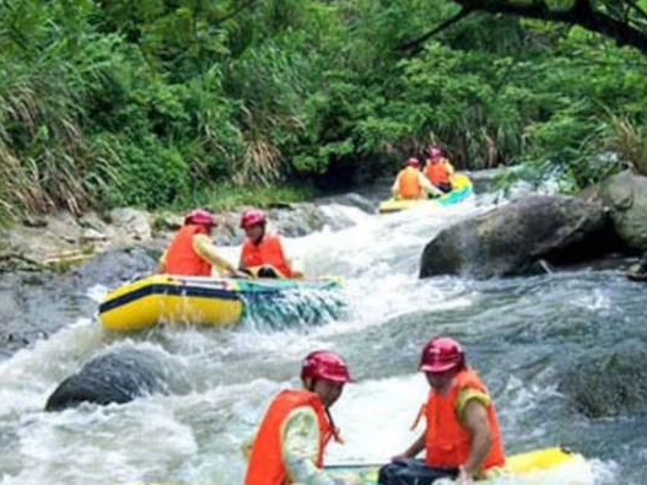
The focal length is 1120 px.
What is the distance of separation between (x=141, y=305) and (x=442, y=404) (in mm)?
4929

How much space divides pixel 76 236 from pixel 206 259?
140 inches

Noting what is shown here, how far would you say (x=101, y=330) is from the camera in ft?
32.3

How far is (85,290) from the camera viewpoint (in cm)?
1153

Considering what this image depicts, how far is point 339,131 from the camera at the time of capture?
21.4m

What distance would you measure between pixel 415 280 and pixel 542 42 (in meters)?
11.0

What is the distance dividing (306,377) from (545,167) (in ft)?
30.7

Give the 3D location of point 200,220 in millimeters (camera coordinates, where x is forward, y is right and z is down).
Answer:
(10111, -1107, -199)

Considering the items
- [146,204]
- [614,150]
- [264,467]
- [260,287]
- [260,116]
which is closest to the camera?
[264,467]

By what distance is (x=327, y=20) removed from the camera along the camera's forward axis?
790 inches

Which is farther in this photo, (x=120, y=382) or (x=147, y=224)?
(x=147, y=224)

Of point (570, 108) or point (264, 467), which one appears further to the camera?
point (570, 108)

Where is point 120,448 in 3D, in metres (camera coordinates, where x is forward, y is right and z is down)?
(6.91, -1.25, 1.27)

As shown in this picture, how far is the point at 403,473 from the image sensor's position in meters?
5.04

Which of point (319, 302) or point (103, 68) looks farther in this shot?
point (103, 68)

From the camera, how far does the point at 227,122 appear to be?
1810 cm

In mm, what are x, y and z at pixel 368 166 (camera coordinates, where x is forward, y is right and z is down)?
(22049, 897, -1502)

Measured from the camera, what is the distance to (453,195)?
1717 centimetres

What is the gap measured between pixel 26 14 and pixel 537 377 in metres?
4.04

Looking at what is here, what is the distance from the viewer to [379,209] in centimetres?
1667

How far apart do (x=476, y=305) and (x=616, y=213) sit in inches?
87.1

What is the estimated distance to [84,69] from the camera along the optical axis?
48.5 ft

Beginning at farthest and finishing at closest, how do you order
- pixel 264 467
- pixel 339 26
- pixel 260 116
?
pixel 339 26
pixel 260 116
pixel 264 467
